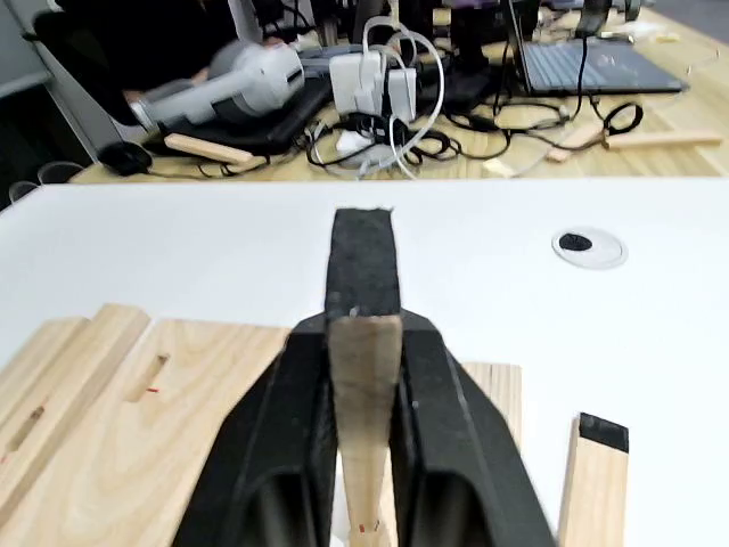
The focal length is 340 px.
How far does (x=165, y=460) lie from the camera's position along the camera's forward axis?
0.19 meters

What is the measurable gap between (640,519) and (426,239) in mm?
243

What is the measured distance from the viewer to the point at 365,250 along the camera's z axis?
6.9 centimetres

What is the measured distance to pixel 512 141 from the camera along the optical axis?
475 mm

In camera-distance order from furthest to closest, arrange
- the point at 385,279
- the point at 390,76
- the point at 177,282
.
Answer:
the point at 390,76
the point at 177,282
the point at 385,279

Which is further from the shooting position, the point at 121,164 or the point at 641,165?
the point at 121,164

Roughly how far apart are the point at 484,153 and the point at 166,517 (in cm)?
49.1

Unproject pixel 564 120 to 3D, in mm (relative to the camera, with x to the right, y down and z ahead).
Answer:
(288, -250, 499)

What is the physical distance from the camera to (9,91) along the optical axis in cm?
114.2

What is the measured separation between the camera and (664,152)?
41.0cm

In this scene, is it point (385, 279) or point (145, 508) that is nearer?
point (385, 279)

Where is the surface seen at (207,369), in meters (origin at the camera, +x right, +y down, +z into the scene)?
(-0.102, 0.050, 0.226)

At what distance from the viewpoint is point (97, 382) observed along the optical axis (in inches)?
9.48

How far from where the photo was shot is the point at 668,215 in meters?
0.32

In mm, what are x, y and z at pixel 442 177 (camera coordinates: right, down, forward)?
(97, -146, 431)

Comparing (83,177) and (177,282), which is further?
(83,177)

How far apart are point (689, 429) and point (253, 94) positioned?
61.5 centimetres

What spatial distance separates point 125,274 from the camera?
1.138 feet

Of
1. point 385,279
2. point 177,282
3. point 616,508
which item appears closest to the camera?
point 385,279

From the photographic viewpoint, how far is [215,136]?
0.56 metres

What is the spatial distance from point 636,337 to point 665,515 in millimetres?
111

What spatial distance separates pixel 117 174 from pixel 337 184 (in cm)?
37.2

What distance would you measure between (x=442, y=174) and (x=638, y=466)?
35.2cm
